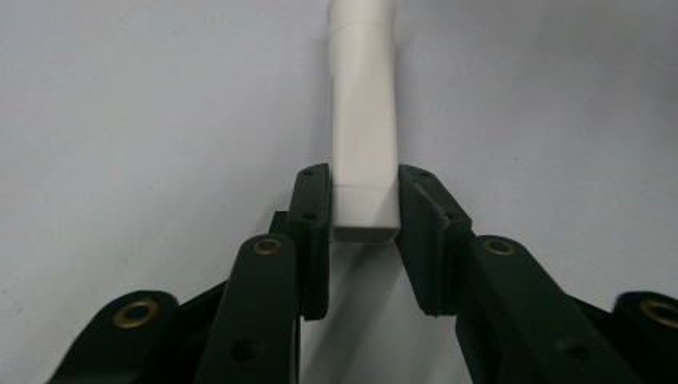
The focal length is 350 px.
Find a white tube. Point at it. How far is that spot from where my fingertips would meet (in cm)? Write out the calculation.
Where the fingertips would meet: at (368, 215), depth ≈ 11.4 cm
White tube: at (365, 212), depth ≈ 8.9 cm
Ahead = object depth − fingertip depth = 8.9 − 11.4 = -2.5 cm
Right of the fingertips ≈ -0.3 cm
Down from the fingertips ≈ -0.2 cm
Straight-line distance = √(ahead² + right² + down²) = √((-2.5)² + (-0.3)² + (-0.2)²) = 2.5 cm
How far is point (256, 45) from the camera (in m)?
0.142
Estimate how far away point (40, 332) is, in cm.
9.6
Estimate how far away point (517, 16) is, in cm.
15.9
